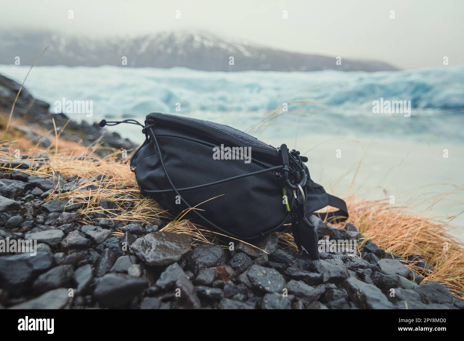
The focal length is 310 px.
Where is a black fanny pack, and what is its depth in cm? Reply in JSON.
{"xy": [230, 179], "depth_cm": 41.7}
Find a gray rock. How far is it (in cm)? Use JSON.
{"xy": [49, 301], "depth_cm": 31.3}
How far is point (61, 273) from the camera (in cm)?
33.6
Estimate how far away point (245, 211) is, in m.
0.422
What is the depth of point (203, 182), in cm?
43.6
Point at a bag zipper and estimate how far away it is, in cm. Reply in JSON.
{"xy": [216, 131], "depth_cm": 44.3}
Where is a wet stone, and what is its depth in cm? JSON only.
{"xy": [266, 279], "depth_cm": 38.1}
